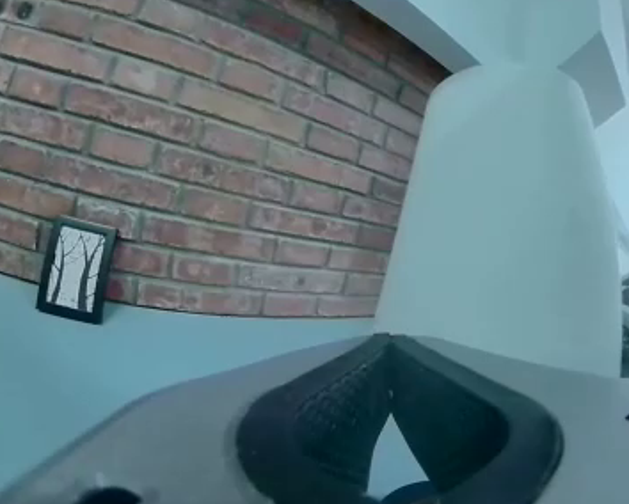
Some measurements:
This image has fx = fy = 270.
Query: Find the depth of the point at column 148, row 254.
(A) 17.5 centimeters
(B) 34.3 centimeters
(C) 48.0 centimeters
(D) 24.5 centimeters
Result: C
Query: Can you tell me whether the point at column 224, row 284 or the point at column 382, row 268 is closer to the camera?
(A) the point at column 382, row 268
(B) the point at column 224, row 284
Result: B
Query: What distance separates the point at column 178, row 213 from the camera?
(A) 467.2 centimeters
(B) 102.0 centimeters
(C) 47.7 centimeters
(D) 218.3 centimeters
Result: C
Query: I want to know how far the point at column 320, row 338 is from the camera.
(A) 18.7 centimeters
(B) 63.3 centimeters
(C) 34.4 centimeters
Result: B
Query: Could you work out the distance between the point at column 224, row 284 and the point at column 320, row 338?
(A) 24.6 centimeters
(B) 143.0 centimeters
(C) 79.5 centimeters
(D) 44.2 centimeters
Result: A
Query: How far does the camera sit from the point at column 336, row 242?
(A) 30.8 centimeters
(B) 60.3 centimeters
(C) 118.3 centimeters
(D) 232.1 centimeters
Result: B
